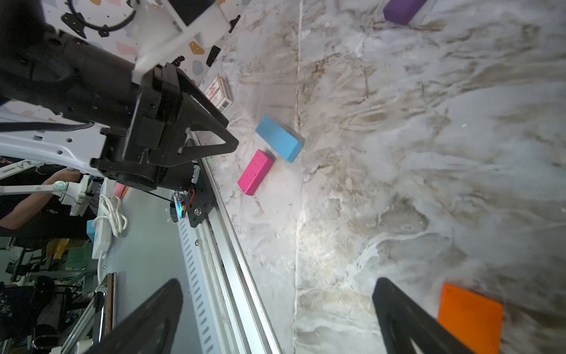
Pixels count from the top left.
Q1. What's the left-right separation from the fingertips to the purple stem block @ (398, 15)?
A1. 12.7 cm to the right to line up with the purple stem block @ (398, 15).

Q2. Would the gripper have to move left or right to meet the red block @ (260, 165)?
A2. My answer: left.

Q3. Identify whether the end effector should move up or down in the wrist image to point at the purple stem block @ (398, 15).
A3. Head up to aim at the purple stem block @ (398, 15).

